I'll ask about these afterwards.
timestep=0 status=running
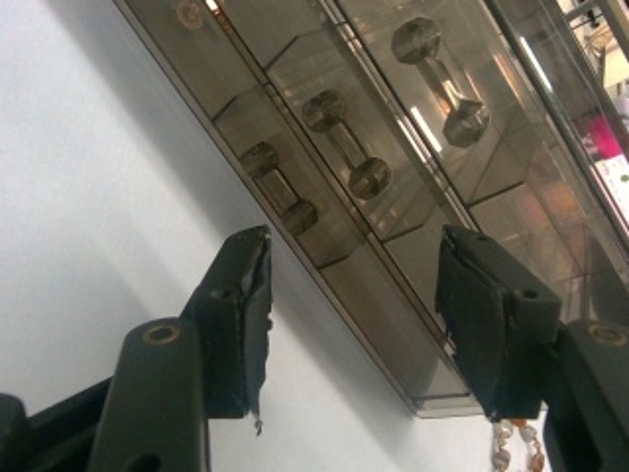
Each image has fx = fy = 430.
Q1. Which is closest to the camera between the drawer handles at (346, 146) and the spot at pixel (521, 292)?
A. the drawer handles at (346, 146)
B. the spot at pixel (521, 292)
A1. B.

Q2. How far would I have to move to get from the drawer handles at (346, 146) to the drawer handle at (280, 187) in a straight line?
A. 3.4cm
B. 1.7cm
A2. A.

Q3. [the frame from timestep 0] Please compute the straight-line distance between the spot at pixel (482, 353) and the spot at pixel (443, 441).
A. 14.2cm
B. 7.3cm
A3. A.

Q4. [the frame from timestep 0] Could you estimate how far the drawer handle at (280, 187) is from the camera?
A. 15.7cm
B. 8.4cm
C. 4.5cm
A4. A.

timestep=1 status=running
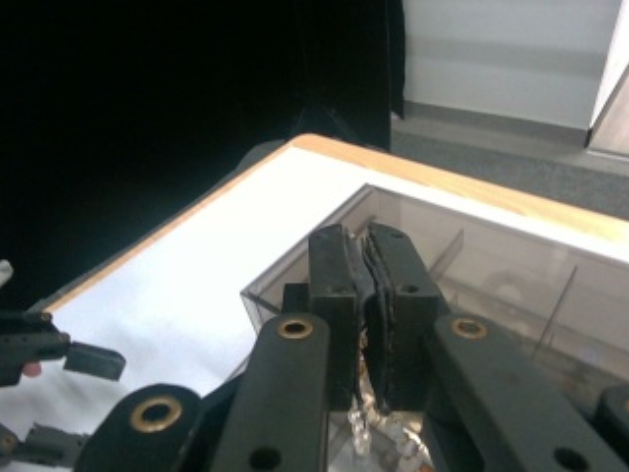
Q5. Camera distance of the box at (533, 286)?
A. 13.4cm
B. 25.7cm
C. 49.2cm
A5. B.

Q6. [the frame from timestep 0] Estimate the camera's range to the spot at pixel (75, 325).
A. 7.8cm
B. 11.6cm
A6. B.

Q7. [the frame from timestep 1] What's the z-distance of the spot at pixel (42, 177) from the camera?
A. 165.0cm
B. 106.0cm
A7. B.

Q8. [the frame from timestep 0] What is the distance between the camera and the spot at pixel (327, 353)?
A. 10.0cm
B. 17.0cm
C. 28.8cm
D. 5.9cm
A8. B.

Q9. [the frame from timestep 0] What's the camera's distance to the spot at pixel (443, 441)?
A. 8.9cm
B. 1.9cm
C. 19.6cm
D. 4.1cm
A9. C.

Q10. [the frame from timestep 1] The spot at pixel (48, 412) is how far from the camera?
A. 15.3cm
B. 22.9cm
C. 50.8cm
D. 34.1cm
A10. D.

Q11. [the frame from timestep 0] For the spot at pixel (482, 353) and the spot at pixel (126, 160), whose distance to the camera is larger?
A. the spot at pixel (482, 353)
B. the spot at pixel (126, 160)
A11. B.

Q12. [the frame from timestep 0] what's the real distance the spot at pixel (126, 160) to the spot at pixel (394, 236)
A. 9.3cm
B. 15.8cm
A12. A.

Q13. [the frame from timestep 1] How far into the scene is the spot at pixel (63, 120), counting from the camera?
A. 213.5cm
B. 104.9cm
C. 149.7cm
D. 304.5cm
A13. B.

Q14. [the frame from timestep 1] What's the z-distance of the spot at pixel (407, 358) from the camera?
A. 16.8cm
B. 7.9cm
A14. B.

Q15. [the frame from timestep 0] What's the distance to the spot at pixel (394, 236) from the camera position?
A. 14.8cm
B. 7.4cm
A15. A.

